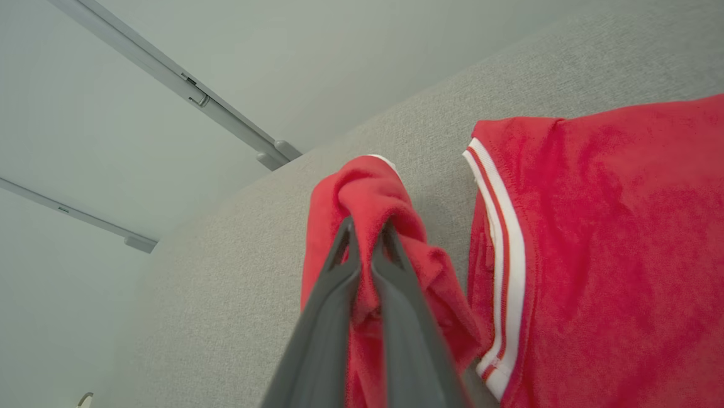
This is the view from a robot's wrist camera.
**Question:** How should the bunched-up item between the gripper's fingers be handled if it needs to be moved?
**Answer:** Keep a firm pinch on it and lift it slowly so it doesn't slip out or drag other things along.

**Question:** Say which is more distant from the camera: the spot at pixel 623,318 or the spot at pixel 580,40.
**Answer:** The spot at pixel 580,40

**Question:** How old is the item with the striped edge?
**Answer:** Can't tell from the photo.

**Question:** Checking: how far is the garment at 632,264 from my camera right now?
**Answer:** 13.3 cm

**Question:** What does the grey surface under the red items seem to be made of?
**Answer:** It seems to be covered in a woven or textured fabric.

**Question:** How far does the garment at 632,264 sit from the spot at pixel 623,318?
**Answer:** 2.4 cm

